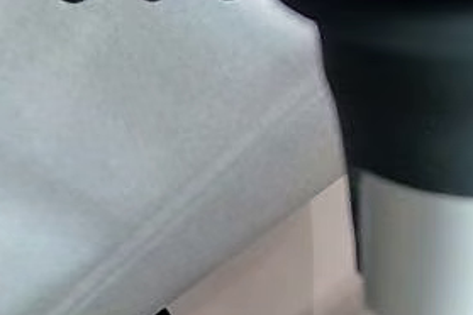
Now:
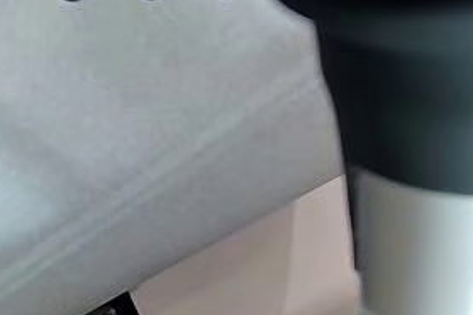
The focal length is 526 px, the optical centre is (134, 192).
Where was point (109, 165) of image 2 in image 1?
[138, 198]
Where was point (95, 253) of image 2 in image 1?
[134, 279]
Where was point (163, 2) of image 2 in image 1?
[171, 43]
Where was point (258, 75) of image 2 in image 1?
[269, 94]
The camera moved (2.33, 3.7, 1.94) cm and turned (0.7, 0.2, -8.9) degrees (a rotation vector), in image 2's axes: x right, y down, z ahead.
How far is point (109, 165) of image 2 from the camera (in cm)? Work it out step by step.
In image 1: (138, 198)
Lens distortion: small
Corrected for the turn = (138, 198) rotated by (-0.7, -0.2, 8.9) degrees = (135, 205)
Parallax in y = 205 - 165 = 40 px
Pixels from centre = 205 - 192 = 13 px
Depth = (focal length * move down - pixels from centre * move ahead) / parallax = (526 * 3.7 - 13 * 1.94) / 40 = (1946.2 - 25.22) / 40 = 1920.98 / 40 = 48.0 cm
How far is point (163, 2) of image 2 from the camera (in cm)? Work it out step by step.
In image 1: (171, 43)
Lens distortion: small
Corrected for the turn = (171, 43) rotated by (-0.7, -0.2, 8.9) degrees = (191, 57)
Parallax in y = 57 - 2 = 55 px
Pixels from centre = 57 - 192 = -135 px
Depth = (focal length * move down - pixels from centre * move ahead) / parallax = (526 * 3.7 - (-135) * 1.94) / 55 = (1946.2 - (-261.9)) / 55 = 2208.1 / 55 = 40.1 cm
